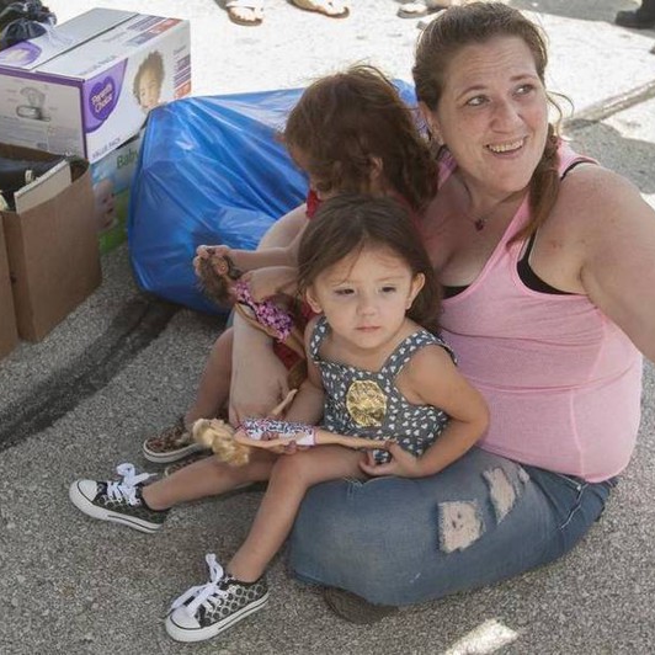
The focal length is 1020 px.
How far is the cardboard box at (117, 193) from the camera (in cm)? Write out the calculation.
Opposite edges: (123, 144), (105, 253)
Real size ≈ 36.7 cm
Size in pixels = √((123 - 105)² + (253 - 144)²) = 110 px
Depth = focal length × real size / size in pixels = 1020 × 36.7 / 110 = 340.3 cm
